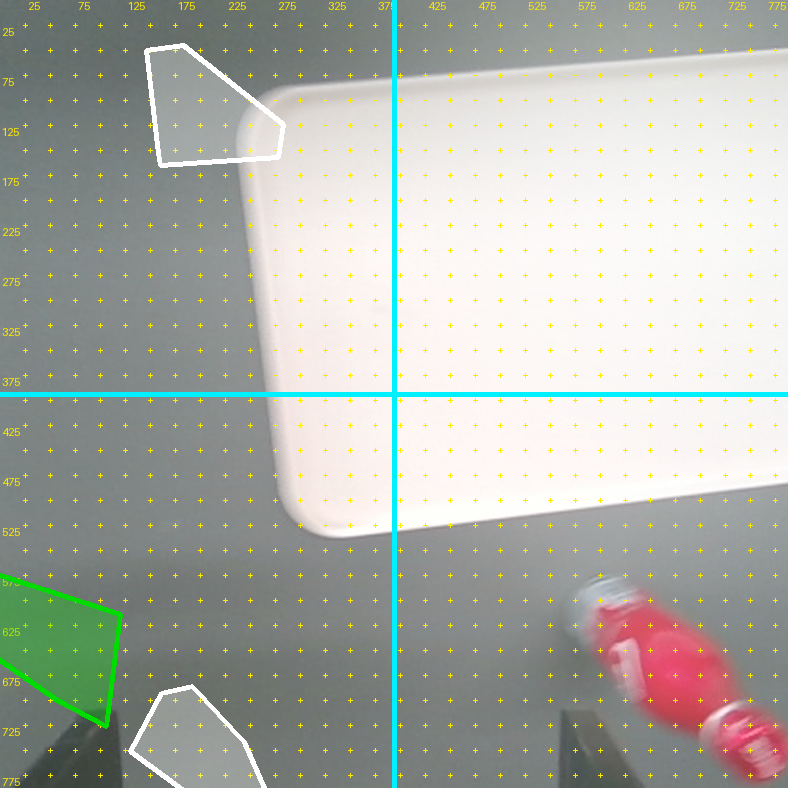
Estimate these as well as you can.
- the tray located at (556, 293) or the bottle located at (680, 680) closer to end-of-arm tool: The bottle
